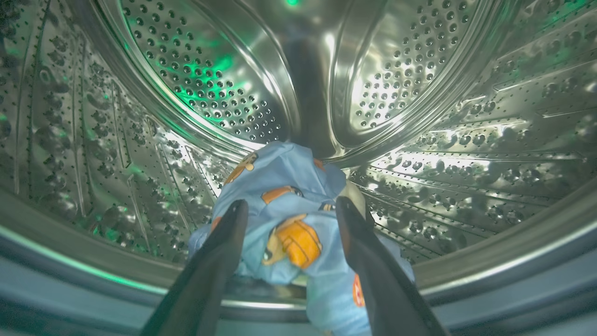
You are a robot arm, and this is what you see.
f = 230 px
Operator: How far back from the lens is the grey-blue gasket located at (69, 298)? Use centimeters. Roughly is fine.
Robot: Around 10 centimeters.
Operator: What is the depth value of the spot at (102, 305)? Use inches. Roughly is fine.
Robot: Close to 4 inches.
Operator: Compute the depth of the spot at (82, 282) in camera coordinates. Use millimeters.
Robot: 112 millimeters or so.
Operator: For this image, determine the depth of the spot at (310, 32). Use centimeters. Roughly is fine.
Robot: Close to 28 centimeters.
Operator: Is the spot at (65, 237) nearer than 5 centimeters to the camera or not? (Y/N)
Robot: N
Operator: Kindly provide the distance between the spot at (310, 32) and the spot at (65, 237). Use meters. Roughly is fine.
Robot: Roughly 0.31 meters in a straight line.
